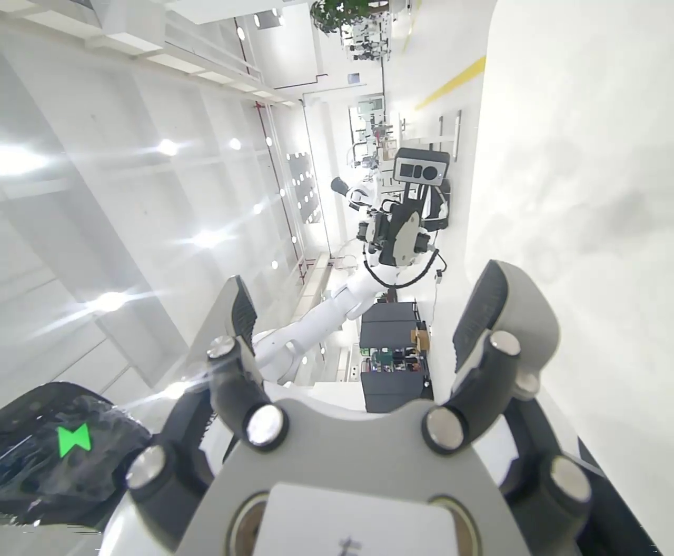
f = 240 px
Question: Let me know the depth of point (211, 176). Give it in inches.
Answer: The depth is 203 in.

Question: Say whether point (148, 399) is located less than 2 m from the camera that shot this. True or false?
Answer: False.

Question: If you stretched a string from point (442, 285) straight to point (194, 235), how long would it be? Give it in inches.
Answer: approx 185 in

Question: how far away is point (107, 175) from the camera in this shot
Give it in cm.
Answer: It's about 343 cm away.

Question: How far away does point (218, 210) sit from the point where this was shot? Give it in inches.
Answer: 205 in from the camera.

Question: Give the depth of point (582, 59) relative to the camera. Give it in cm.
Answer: I'd estimate 26 cm.

